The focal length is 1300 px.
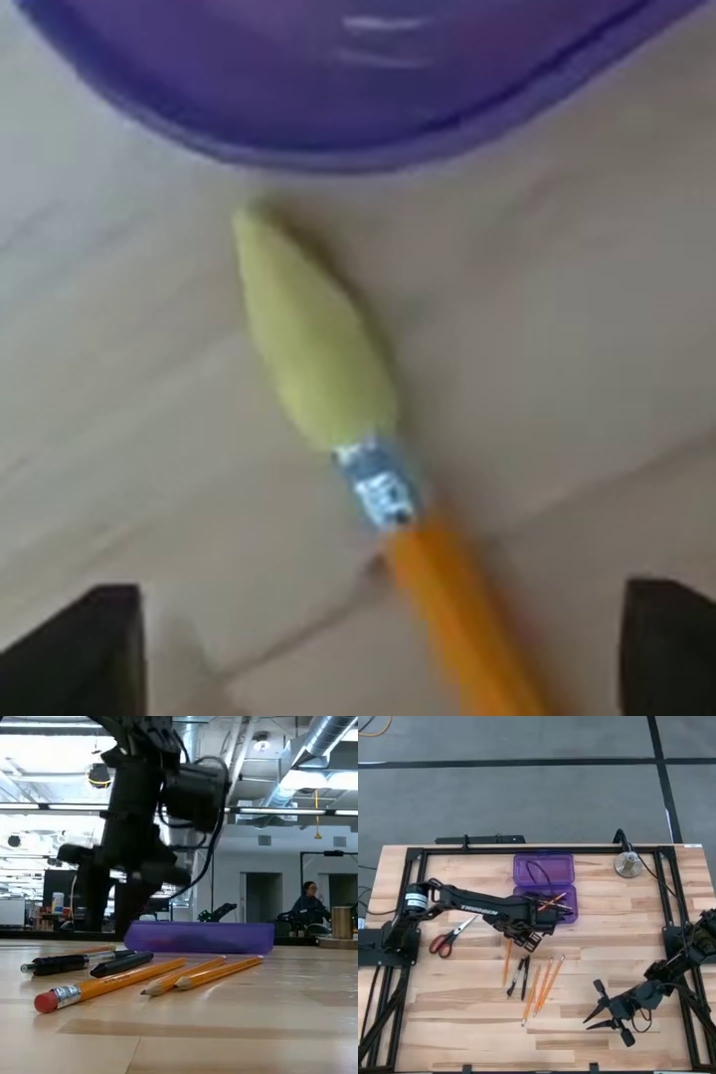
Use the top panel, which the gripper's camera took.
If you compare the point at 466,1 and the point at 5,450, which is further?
the point at 5,450

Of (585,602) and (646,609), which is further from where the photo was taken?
(585,602)

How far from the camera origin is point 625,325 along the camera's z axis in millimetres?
124

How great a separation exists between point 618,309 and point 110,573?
0.204 feet

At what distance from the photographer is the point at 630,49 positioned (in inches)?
4.56

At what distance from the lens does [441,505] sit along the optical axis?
132mm

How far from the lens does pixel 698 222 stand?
119 mm

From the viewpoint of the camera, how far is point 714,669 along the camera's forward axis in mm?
89

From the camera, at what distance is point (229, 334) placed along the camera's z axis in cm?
13.1

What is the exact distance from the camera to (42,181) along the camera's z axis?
0.13 meters

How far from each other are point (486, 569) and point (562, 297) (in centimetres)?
3.0

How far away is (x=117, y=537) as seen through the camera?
141 millimetres

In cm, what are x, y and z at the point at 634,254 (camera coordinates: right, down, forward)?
(2.5, -0.9, 12.1)

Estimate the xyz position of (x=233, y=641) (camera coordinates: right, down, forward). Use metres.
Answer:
(-0.014, 0.031, 0.142)

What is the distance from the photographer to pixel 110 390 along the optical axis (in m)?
0.14

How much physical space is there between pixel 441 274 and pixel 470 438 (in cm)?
1.7

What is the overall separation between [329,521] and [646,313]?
0.126 ft

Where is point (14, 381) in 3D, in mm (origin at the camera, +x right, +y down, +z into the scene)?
(-37, 3, 137)

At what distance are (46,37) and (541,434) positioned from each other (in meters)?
0.06

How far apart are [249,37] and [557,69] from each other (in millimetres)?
28

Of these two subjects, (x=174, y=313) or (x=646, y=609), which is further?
(x=174, y=313)
